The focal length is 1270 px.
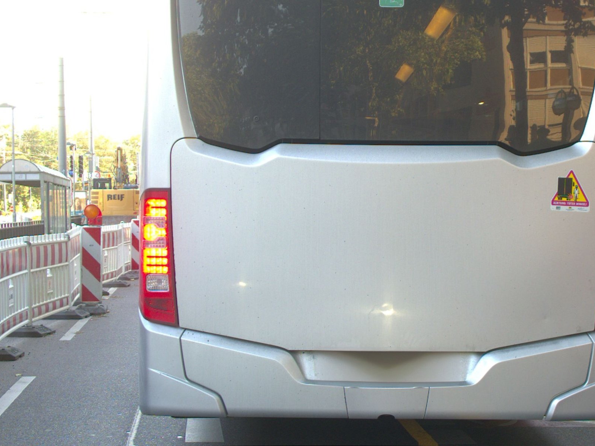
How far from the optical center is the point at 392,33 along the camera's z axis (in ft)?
20.5

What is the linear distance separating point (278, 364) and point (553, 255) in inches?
57.5

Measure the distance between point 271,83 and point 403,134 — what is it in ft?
2.27

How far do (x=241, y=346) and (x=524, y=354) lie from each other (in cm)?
139

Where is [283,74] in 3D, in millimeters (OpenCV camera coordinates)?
(-70, -725, 6279)

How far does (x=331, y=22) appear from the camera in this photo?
20.6ft

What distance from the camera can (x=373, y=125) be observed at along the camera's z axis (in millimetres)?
6227

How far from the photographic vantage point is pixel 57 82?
59.1m

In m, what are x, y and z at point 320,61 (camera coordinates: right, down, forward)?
(0.11, -0.79, 6.26)

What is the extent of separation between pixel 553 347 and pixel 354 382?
1.00 m

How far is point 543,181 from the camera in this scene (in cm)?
623

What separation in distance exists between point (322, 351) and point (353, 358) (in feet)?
0.51

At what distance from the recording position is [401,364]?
6333 mm

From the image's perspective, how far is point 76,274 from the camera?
1663 centimetres

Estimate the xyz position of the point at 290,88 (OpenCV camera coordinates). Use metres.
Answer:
(-0.03, -0.65, 6.23)

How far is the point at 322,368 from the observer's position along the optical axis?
6.31 metres

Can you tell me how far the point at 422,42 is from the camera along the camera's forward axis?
622cm

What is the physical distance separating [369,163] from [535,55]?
97 centimetres
